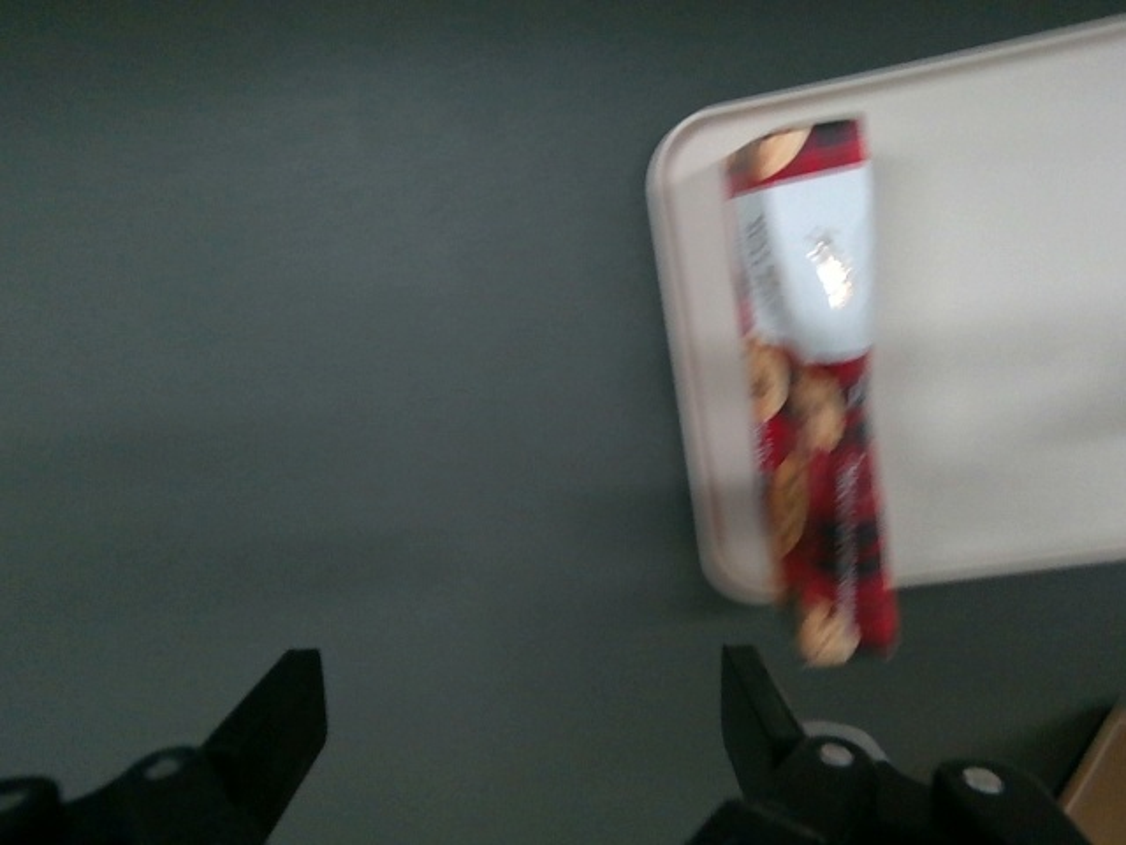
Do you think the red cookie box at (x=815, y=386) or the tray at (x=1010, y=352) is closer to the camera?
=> the red cookie box
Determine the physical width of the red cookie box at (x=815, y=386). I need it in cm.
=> roughly 5.4 cm
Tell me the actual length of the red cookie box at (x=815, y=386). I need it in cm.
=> roughly 23.8 cm
